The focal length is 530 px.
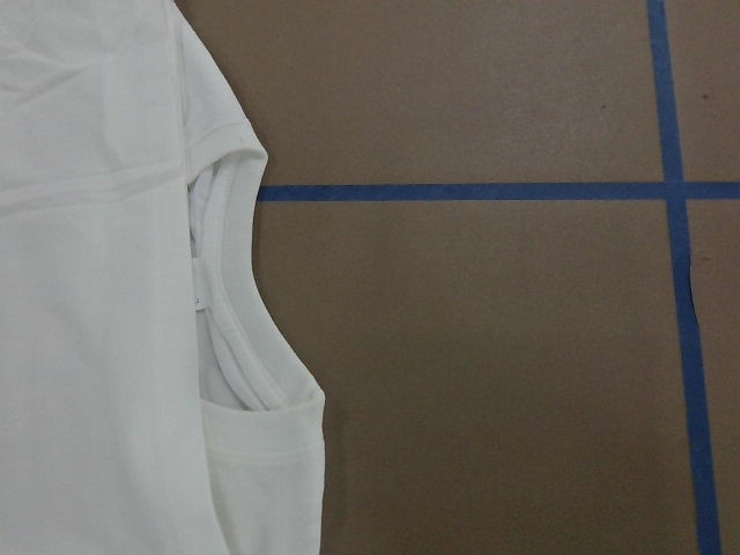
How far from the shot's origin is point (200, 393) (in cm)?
28.4

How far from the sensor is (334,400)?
0.276 meters

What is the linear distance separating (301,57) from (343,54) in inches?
1.08

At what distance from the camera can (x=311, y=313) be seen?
0.953ft

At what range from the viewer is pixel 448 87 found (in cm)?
31.7

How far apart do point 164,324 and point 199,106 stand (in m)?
0.140

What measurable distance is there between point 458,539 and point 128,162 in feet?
0.932

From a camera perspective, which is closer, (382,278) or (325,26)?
(382,278)

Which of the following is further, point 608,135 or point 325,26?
point 325,26

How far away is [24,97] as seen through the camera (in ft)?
1.169

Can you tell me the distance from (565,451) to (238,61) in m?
0.297

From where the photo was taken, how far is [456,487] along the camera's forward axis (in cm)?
25.7

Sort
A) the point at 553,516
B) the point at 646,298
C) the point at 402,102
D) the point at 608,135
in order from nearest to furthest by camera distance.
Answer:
the point at 553,516, the point at 646,298, the point at 608,135, the point at 402,102

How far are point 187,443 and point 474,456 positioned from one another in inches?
5.67

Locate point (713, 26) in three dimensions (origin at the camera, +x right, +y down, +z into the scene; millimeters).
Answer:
(198, -144, 307)

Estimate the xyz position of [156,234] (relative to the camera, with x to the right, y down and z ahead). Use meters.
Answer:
(-0.125, -0.024, 0.312)

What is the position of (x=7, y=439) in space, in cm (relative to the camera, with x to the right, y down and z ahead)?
(-20.0, 9.0, 29.2)

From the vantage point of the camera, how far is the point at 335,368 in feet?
0.920

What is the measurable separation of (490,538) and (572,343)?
10.1 centimetres

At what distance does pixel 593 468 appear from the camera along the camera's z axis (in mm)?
252

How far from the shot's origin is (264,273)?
11.83 inches

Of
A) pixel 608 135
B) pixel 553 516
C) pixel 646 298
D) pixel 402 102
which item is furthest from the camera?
pixel 402 102

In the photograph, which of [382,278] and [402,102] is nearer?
[382,278]
